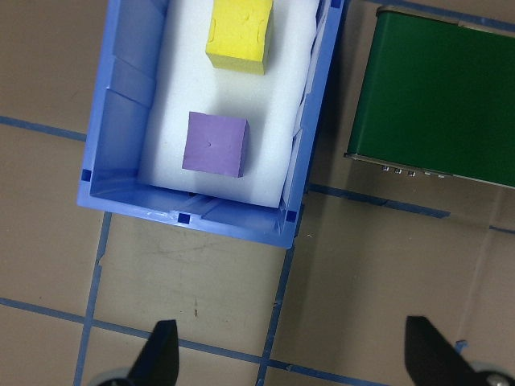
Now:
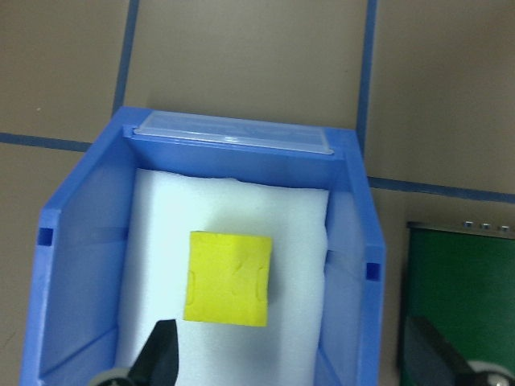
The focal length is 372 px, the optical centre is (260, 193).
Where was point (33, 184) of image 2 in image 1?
out of view
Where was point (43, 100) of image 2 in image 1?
out of view
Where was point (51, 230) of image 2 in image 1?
out of view
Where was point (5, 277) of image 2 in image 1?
[72, 47]
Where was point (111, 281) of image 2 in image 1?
[153, 38]
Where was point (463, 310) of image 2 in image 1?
[406, 70]
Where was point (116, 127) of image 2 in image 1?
out of view
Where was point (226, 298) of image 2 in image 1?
[236, 40]
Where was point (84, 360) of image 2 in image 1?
[135, 77]
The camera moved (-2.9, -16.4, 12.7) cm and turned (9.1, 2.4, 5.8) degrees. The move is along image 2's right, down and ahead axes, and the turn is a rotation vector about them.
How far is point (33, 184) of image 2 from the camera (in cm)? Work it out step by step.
Match in image 1: out of view, so can't triangulate
Depth ≈ 36.1 cm
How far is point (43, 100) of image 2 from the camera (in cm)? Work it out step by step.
Match in image 1: out of view, so can't triangulate
Depth ≈ 36.8 cm
